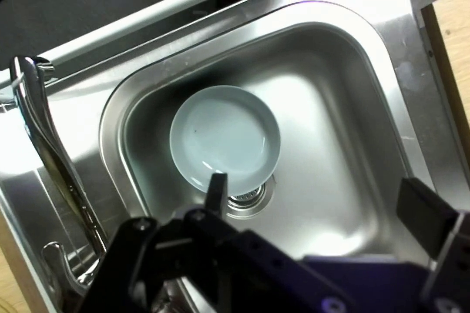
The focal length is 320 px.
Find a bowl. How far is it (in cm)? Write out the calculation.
Location: (225, 134)
Edge pixels: (171, 125), (278, 156)
Span in pixels = √((278 - 171)² + (156 - 125)²) = 111 px
Real span ≈ 18.0 cm
Distance from the camera = focal length × real span / span in pixels = 320 × 18.0 / 111 = 51.9 cm
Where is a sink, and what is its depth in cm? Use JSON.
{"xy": [322, 183], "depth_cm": 57.2}
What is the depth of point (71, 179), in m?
0.333
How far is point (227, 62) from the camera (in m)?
0.431
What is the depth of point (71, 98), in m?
0.427
